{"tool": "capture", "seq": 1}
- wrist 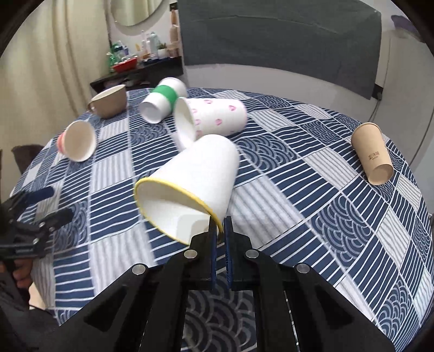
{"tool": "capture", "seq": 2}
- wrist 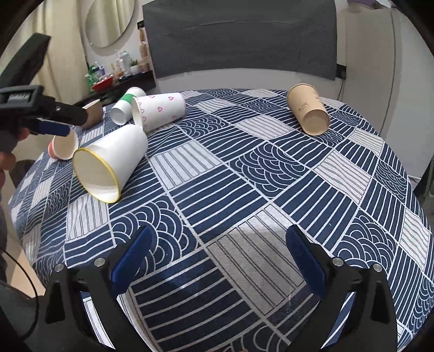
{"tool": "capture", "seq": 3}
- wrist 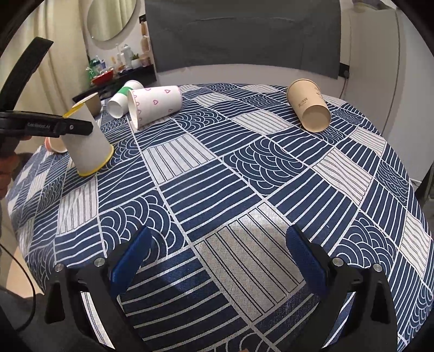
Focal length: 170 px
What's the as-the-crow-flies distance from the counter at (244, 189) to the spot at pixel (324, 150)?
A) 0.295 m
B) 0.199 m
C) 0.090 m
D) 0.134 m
D)

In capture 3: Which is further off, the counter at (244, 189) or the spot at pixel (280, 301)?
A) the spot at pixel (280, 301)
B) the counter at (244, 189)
B)

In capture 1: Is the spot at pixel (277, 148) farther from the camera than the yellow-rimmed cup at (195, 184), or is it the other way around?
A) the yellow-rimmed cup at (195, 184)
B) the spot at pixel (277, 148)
B)

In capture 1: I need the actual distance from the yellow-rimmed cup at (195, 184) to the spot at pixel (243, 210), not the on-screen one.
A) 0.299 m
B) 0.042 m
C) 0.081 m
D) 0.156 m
C)

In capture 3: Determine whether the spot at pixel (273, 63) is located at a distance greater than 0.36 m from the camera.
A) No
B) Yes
B)

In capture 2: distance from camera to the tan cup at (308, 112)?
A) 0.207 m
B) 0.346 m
A)

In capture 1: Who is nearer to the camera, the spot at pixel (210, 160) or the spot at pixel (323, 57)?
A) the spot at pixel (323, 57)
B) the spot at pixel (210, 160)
B)

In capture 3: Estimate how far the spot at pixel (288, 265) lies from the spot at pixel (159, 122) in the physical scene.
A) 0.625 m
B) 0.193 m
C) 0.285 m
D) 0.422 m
C)

